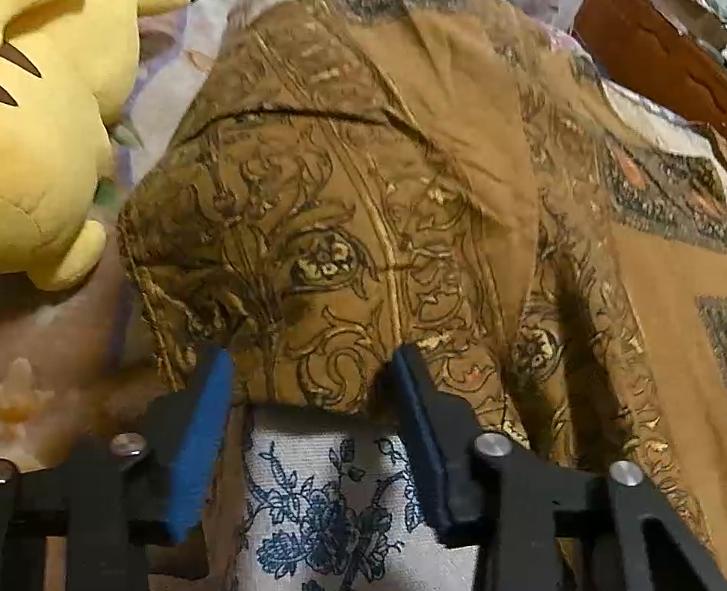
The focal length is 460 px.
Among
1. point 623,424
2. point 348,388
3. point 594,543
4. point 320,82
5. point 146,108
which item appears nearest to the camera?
point 594,543

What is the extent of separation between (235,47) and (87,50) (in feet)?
0.88

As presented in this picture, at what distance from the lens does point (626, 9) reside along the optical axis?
148.9 centimetres

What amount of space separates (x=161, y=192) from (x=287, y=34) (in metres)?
0.10

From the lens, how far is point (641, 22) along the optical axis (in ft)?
4.66

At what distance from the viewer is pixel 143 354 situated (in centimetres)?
32.0

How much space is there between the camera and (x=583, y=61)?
0.30m

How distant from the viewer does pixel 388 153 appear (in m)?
0.15

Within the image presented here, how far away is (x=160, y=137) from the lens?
47.3cm

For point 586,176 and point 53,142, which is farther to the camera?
point 53,142

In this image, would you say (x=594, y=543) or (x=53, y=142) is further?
(x=53, y=142)

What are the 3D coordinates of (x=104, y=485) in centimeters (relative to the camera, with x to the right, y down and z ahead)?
(-4.1, 3.2, 6.2)

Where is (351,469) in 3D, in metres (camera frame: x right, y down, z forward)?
(-0.002, 0.044, 0.111)

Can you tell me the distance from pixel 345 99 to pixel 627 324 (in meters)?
0.14

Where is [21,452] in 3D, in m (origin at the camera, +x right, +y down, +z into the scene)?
(-0.234, 0.119, 0.247)

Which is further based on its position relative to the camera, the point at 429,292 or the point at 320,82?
the point at 320,82

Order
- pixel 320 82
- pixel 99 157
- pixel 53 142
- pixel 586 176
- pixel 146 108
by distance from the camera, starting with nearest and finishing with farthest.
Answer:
pixel 320 82 < pixel 586 176 < pixel 53 142 < pixel 99 157 < pixel 146 108

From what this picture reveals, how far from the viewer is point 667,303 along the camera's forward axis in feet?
0.62

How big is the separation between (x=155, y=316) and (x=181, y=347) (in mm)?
15

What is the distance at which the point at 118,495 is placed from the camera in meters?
0.06

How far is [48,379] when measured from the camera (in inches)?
11.12

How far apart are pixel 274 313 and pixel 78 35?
0.38 meters

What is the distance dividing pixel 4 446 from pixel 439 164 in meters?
0.33
